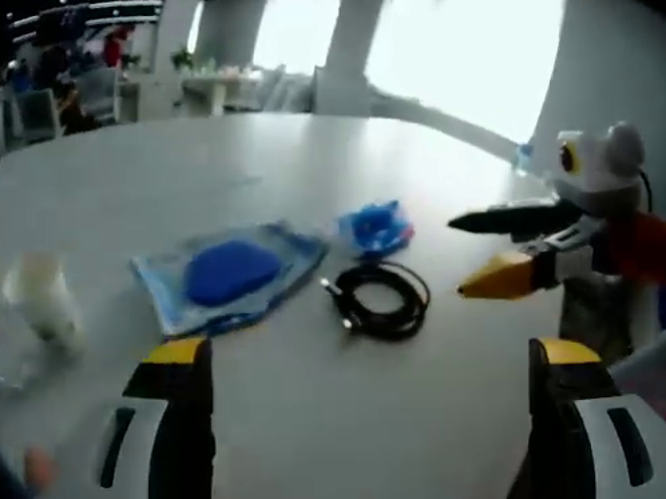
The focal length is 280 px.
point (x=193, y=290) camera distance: 26 centimeters
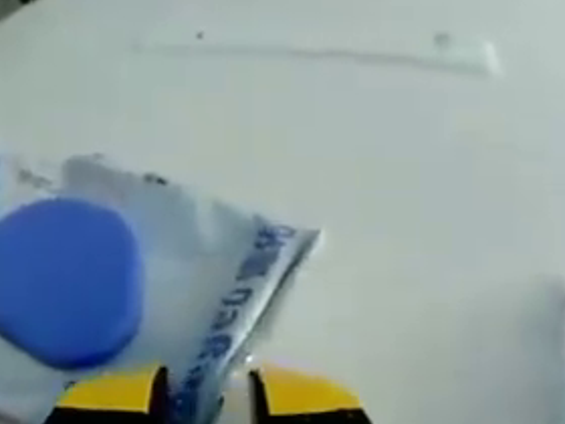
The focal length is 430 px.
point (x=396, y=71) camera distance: 26 centimeters
